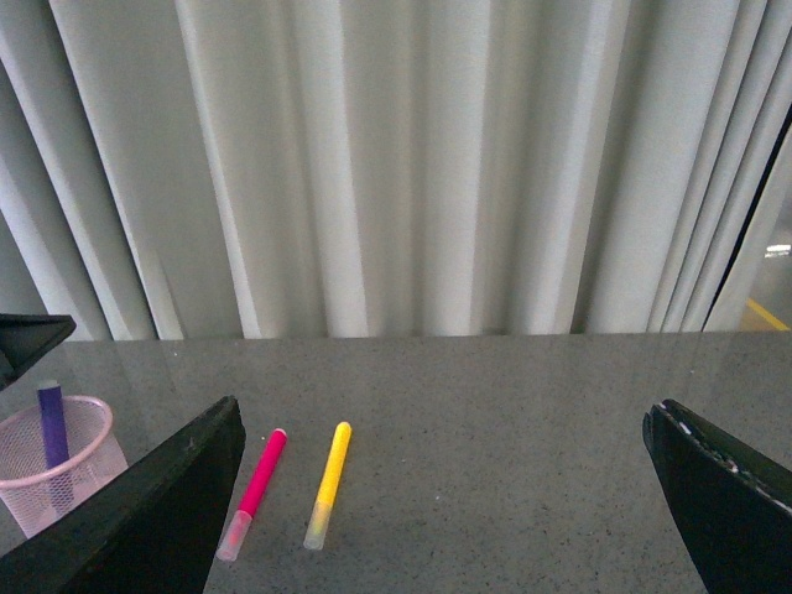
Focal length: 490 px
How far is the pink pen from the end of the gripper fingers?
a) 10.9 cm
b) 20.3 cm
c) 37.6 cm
c
